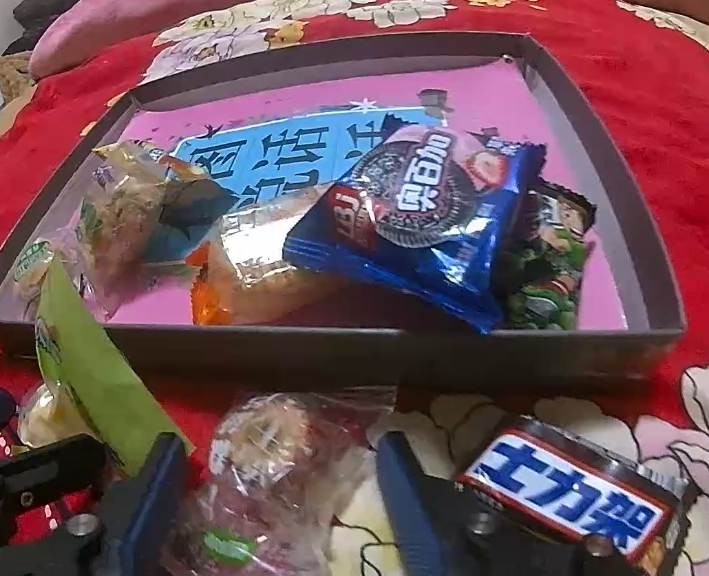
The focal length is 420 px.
**Question:** camera to the blue-and-white label near 579,504 distance pls
(A) 4.0cm
(B) 1.9cm
(C) 8.5cm
(D) 18.2cm
**Answer:** C

**Question:** Which is farther from the spot the photo was taken from, pixel 164,393 or the shiny blue foil cookie packet near 419,221?
(A) pixel 164,393
(B) the shiny blue foil cookie packet near 419,221
**Answer:** A

**Question:** Pixel 404,526 closer than 4cm to the lens?
(A) No
(B) Yes
**Answer:** A

**Question:** Is pixel 508,230 nearer to the camera than pixel 36,112, or the other way round?
(A) pixel 36,112
(B) pixel 508,230
**Answer:** B

**Question:** Which object lies further away from the lens, pixel 301,503 or pixel 505,292?
(A) pixel 505,292
(B) pixel 301,503
**Answer:** A

**Question:** Depth estimate for pixel 487,152, please.
(A) 11.7cm
(B) 7.0cm
**Answer:** A

